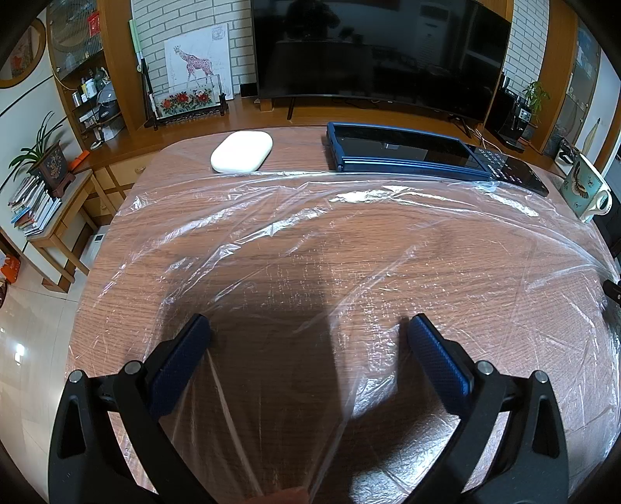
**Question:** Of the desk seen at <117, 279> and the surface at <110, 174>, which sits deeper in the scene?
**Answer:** surface at <110, 174>

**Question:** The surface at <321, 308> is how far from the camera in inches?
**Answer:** 4.6

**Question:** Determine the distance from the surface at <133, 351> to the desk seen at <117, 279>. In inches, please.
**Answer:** 2.2

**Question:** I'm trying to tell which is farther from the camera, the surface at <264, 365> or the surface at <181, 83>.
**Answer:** surface at <181, 83>

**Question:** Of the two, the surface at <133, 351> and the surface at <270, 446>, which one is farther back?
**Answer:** surface at <133, 351>

